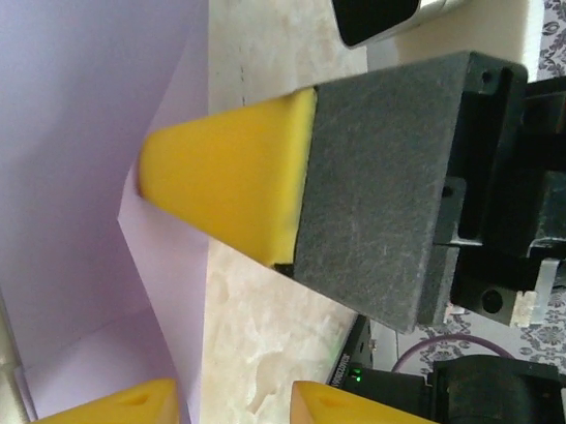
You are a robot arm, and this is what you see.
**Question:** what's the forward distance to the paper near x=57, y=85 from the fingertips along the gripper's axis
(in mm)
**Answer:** 46mm ahead.

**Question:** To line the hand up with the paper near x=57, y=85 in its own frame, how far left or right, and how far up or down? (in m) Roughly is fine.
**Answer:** Move the gripper 0.05m to the left and 0.06m up.

